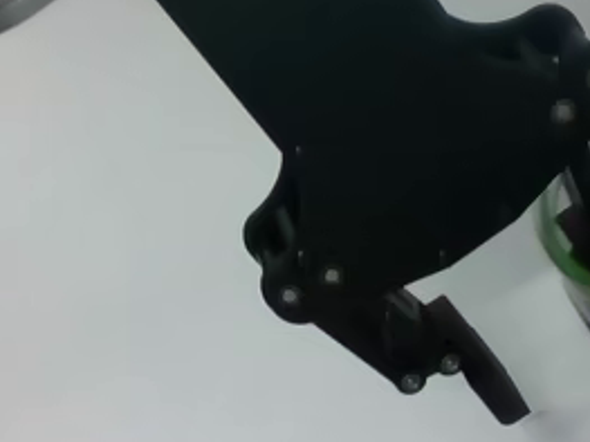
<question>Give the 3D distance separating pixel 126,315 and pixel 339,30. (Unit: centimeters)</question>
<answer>The actual distance between pixel 126,315 and pixel 339,30 is close to 22.9 cm.</answer>
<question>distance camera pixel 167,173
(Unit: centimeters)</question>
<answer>The range from the camera to pixel 167,173 is 47.5 cm.</answer>
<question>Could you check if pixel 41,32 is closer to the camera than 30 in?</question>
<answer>Yes.</answer>
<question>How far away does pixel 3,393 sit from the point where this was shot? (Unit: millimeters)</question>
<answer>Relative to the camera, pixel 3,393 sits at a depth of 445 mm.</answer>
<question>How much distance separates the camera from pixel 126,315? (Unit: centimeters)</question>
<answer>The depth of pixel 126,315 is 43.9 cm.</answer>
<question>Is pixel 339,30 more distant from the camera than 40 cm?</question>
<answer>No.</answer>
